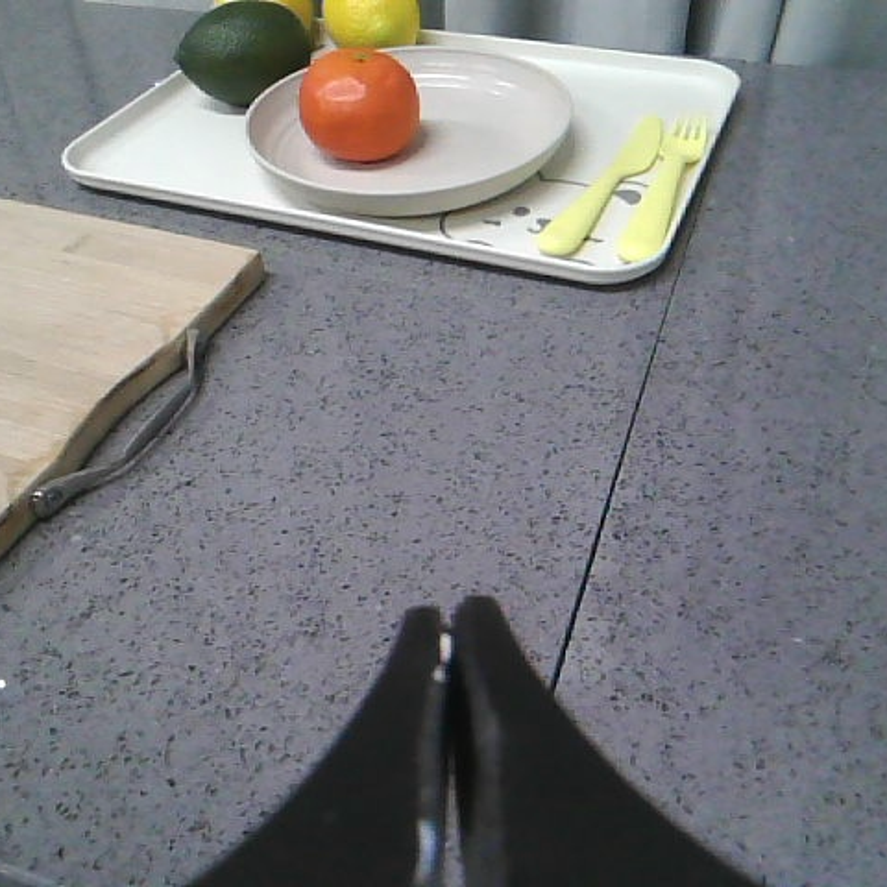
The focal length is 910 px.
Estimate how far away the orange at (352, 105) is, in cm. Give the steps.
Physical size ≈ 6.8 cm
Edge pixels: (300, 105), (418, 105)
Size in pixels = 418 - 300 = 118 px
Distance from the camera = focal length · physical size / size in pixels = 910 · 6.8 / 118 = 52.4 cm
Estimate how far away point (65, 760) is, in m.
0.29
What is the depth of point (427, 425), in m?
0.39
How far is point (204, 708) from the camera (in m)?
0.30
